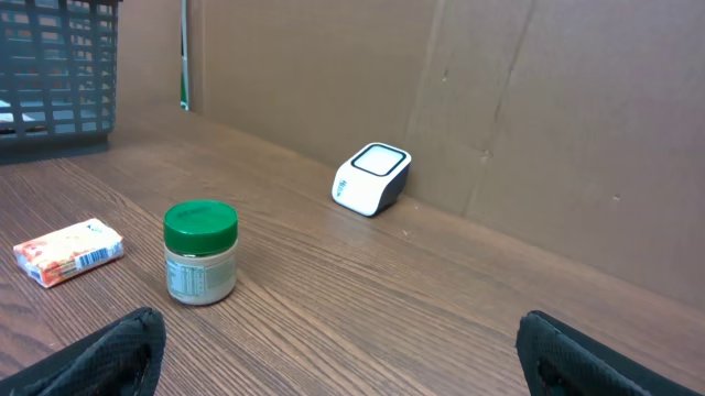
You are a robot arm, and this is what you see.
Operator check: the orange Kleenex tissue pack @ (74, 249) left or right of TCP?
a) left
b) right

a) left

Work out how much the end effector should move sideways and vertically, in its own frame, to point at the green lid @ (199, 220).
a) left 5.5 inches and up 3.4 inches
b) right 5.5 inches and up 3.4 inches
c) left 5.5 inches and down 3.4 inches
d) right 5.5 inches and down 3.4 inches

c) left 5.5 inches and down 3.4 inches

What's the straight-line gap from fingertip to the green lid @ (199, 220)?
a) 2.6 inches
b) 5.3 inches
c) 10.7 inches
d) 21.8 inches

c) 10.7 inches

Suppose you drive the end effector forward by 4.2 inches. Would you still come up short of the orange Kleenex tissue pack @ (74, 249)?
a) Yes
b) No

a) Yes

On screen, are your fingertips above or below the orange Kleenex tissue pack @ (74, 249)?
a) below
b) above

a) below

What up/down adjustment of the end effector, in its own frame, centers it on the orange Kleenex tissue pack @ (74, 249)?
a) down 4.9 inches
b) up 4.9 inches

a) down 4.9 inches

